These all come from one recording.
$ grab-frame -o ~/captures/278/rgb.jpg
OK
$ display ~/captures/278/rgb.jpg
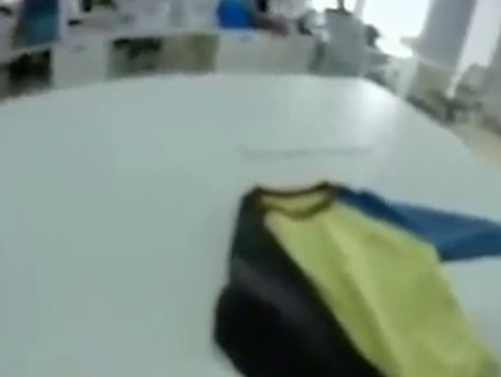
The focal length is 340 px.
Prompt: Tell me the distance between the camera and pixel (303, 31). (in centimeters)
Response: Around 262.7cm.

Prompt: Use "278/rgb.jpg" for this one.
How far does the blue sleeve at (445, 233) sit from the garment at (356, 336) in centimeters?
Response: That's roughly 28.7cm.

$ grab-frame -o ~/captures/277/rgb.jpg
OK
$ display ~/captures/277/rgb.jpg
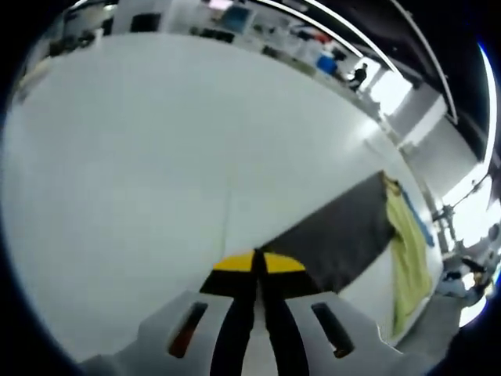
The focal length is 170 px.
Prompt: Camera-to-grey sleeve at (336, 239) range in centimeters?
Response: Around 17.3cm.

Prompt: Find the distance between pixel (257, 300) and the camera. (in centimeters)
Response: It's about 11.2cm away.

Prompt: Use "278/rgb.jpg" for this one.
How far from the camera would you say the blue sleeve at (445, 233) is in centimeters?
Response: It's about 48.9cm away.

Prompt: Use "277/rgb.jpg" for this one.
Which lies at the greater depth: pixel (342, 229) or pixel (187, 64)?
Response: Pixel (187, 64), I'd say.

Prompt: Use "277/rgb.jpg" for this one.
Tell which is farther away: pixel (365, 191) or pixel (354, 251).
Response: Pixel (365, 191) is further.

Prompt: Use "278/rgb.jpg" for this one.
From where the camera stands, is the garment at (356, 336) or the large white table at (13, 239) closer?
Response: That would be the garment.

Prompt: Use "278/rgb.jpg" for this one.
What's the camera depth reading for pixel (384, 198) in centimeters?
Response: The depth is 56.7cm.

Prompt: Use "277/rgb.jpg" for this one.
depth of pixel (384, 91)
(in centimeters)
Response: Roughly 357.0cm from the viewpoint.

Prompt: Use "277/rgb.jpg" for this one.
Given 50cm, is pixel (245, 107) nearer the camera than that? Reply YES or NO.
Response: YES.

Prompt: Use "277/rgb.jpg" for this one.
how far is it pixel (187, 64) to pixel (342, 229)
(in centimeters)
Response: Approximately 47.7cm.

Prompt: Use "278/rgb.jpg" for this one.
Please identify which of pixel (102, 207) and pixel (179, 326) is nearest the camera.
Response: The nearer one is pixel (179, 326).

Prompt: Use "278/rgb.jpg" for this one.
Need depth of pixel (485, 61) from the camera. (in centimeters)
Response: About 364.8cm from the camera.

